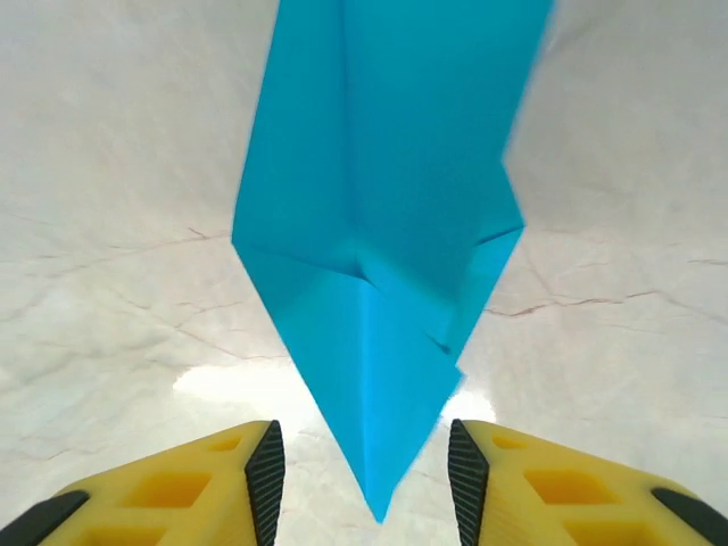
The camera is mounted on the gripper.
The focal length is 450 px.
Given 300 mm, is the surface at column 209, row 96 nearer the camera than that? Yes.
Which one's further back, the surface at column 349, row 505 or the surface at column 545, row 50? The surface at column 349, row 505.
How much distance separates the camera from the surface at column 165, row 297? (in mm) Approx. 179 mm.
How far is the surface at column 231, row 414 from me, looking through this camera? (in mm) Approx. 188 mm.
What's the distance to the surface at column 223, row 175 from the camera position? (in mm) Approx. 167 mm.
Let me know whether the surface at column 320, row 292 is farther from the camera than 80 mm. Yes.
